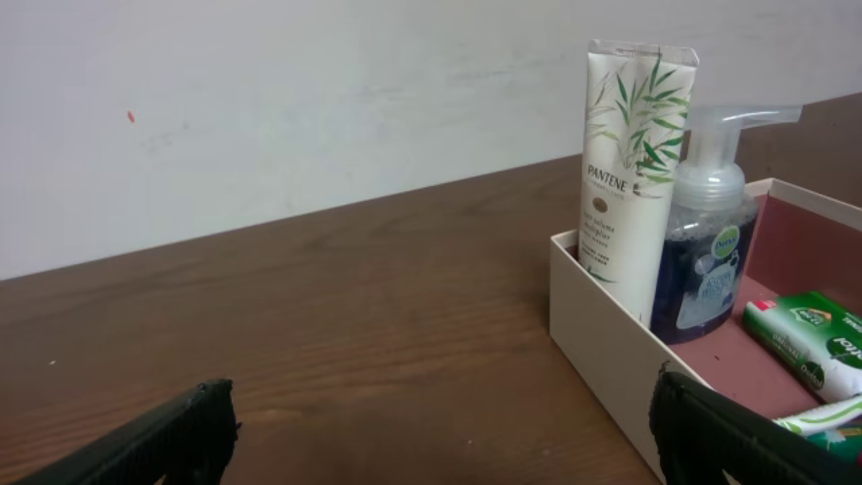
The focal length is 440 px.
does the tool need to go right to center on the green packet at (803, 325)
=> yep
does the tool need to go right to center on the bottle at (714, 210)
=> yep
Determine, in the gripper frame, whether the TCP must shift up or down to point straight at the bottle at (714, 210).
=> down
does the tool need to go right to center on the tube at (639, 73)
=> yep
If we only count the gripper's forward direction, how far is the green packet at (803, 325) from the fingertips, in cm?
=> 16.3 cm
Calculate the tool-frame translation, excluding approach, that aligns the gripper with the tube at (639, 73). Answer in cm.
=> right by 10.2 cm, up by 5.3 cm
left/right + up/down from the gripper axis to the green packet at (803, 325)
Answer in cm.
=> right by 24.4 cm, down by 10.2 cm
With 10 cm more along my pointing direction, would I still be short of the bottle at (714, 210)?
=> yep
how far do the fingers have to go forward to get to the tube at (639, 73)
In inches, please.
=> 6.4 in
